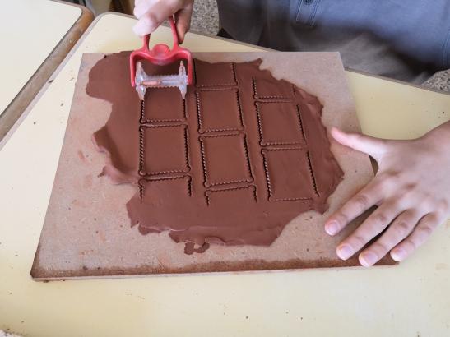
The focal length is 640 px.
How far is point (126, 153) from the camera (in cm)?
72.3
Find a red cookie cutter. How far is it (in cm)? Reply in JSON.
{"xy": [161, 54], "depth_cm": 76.2}
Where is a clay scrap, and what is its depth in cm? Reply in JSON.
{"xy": [215, 153], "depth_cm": 73.0}
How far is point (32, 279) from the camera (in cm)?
65.3
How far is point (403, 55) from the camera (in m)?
0.890
